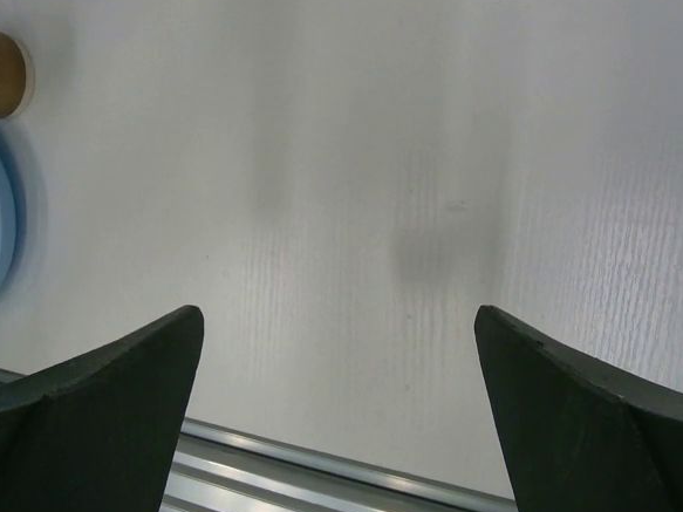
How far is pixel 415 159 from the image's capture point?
0.269 metres

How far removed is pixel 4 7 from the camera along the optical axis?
37.2 centimetres

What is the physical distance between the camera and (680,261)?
0.228m

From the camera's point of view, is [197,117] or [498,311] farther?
[197,117]

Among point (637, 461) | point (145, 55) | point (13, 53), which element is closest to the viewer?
point (637, 461)

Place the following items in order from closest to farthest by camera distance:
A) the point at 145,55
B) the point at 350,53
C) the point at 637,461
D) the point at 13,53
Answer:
the point at 637,461 → the point at 350,53 → the point at 145,55 → the point at 13,53

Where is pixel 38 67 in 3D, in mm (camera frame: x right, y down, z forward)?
(-243, -151, 366)

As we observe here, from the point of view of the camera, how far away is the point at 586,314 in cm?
24.6

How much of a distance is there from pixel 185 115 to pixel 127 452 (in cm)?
27.0

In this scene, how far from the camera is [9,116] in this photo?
0.382m

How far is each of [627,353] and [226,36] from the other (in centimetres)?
31.0

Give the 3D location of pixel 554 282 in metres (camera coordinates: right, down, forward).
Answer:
(0.117, 0.015, 0.250)

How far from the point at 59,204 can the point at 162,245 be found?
108 mm

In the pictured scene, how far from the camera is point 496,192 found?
0.255m

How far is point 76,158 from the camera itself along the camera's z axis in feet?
1.184

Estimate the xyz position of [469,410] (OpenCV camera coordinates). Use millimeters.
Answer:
(77, 93, 274)

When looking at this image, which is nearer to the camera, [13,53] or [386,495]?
[386,495]

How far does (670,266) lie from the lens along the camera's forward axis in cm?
23.0

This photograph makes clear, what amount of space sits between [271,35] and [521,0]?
15.1 cm

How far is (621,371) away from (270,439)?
0.917 ft

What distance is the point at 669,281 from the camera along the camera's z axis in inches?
9.09

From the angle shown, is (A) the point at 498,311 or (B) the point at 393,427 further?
(B) the point at 393,427

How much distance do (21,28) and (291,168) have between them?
268mm
